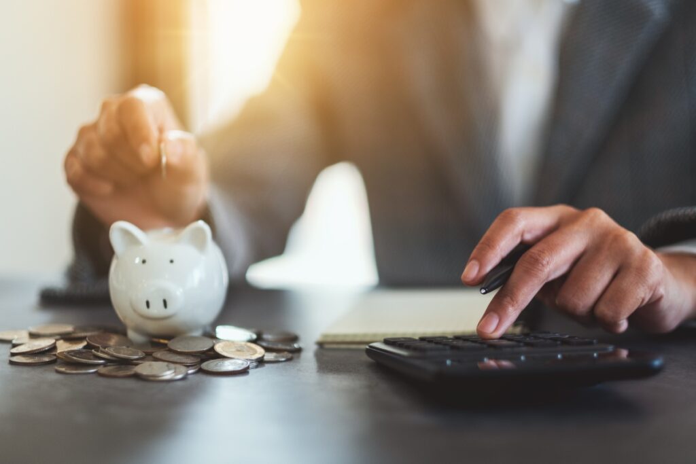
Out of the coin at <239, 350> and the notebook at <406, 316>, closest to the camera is the coin.
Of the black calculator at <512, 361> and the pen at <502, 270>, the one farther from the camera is the pen.
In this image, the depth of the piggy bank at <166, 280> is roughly 530 mm.
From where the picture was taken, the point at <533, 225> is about 576 mm away.
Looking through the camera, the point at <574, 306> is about 561 mm away.
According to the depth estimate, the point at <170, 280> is 531 mm from the camera.
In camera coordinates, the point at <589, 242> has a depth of 573 mm.
